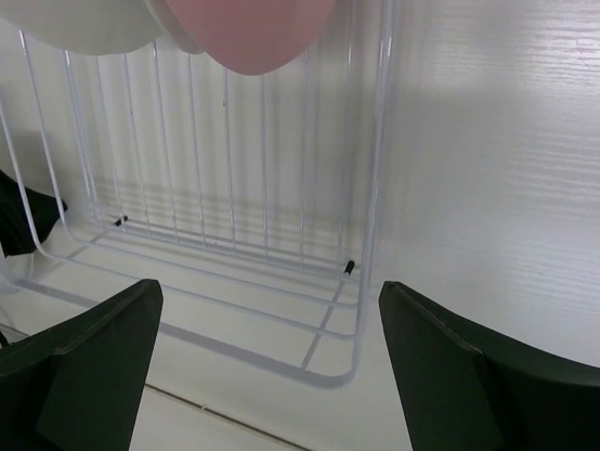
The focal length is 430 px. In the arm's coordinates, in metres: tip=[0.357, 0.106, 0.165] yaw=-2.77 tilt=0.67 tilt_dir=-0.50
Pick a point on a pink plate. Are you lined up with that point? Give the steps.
Pink plate: at (245, 7)
Where the gripper would land if lowered straight down: (384, 178)
Offset right in the image ≈ -0.025 m
Offset up in the image ≈ 0.093 m
Image right, in the arm's axes = (cos(yaw), sin(yaw)) = (cos(-2.77), sin(-2.77)) = (-0.932, -0.363)
Image up, in the arm's axes = (-sin(yaw), cos(yaw)) = (0.363, -0.932)
Move = offset right · image right + offset up · image up = -0.025 · (-0.932, -0.363) + 0.093 · (0.363, -0.932) = (0.057, -0.078) m
Goal = tip + move = (0.357, 0.106) + (0.057, -0.078) = (0.414, 0.028) m
Distance to move = √(0.057² + (-0.078)²) = 0.097 m
Lined up (within 0.02 m)? 0.097 ≥ 0.02, so no
